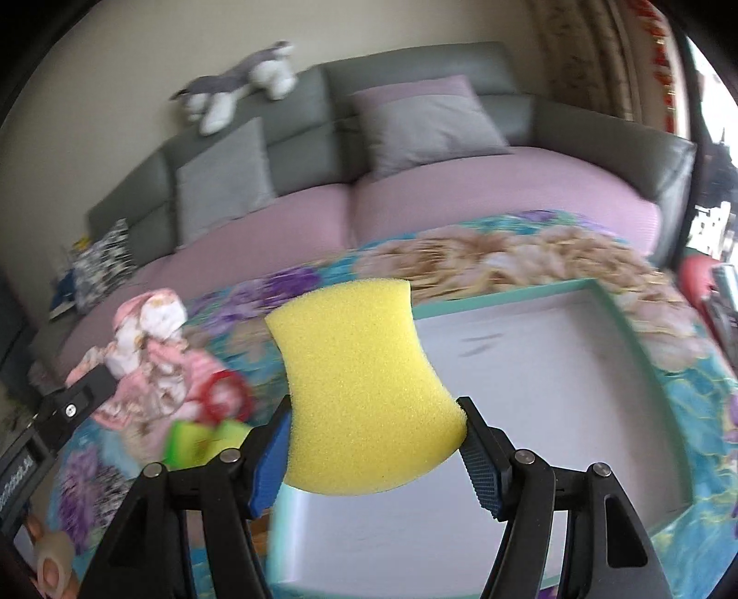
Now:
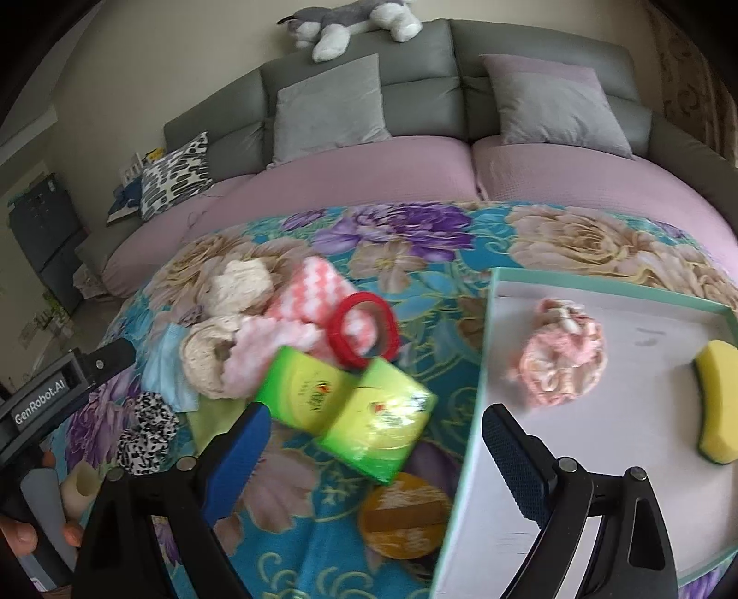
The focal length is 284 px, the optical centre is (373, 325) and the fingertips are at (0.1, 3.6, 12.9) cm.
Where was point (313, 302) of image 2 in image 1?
[194, 383]
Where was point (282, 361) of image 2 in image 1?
[175, 432]
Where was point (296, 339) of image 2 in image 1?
[184, 414]
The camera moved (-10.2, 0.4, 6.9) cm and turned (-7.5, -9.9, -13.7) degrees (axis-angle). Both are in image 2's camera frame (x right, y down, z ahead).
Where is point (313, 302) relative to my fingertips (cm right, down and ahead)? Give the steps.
Match in image 1: (194, 383)
Lens distortion: too large to triangulate
Depth ~ 20.3 cm
Right of the camera = (x - centre x) * depth / focal length = (313 - 373) * 20.3 / 284 = -4.3 cm
Down from the camera = (y - centre y) * depth / focal length = (302 - 325) * 20.3 / 284 = -1.6 cm
From the fingertips = (right, down, depth) - fingertips = (-4.3, -1.6, 20.3) - (0.1, 3.6, 12.9) = (-4.4, -5.2, 7.4) cm
Between the fingers? no
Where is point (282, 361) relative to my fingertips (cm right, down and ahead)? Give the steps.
Match in image 1: (175, 432)
Lens distortion: too large to triangulate
Depth ~ 17.3 cm
Right of the camera ~ -5.8 cm
Down from the camera ~ 2.3 cm
From the fingertips = (right, down, depth) - fingertips = (-5.8, 2.3, 17.3) - (0.1, 3.6, 12.9) = (-5.9, -1.3, 4.4) cm
Between the fingers? no
